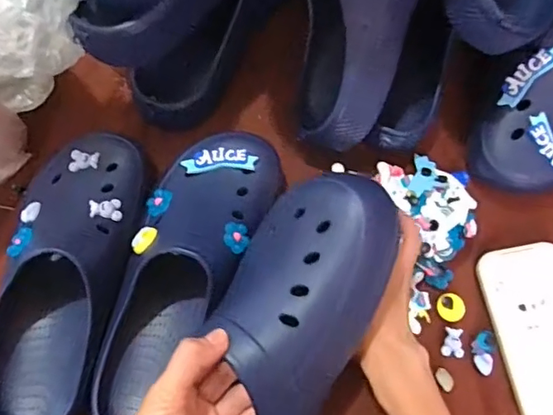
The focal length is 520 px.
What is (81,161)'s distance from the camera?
453mm

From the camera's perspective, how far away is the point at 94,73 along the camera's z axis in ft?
1.751

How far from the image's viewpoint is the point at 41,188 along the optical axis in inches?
17.97

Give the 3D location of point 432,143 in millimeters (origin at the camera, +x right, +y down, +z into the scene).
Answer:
(162, -66, 537)

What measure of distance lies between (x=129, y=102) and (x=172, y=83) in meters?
0.073

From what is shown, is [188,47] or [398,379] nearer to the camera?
[398,379]

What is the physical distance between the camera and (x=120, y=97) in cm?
53.7

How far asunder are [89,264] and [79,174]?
0.084m

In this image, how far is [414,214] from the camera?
480 millimetres

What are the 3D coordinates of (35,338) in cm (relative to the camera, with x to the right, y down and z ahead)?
(-20.2, 11.0, 43.4)

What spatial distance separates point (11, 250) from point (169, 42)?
8.26 inches

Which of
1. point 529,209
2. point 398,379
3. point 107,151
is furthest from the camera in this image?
point 529,209

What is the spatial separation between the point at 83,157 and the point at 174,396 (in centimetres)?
24.6

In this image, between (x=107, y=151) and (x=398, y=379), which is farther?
(x=107, y=151)

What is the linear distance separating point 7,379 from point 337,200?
30.0 centimetres

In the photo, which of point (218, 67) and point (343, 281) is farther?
point (218, 67)

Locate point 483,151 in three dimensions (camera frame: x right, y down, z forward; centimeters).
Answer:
(19.4, -5.2, 48.5)

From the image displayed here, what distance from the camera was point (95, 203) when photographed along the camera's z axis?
0.428 metres

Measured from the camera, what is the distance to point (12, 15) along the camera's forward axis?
0.330 metres

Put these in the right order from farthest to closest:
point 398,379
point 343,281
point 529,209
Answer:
point 529,209 > point 398,379 > point 343,281

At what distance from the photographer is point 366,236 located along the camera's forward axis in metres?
0.349

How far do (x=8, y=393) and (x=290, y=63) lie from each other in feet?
1.363

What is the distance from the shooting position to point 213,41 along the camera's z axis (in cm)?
49.3
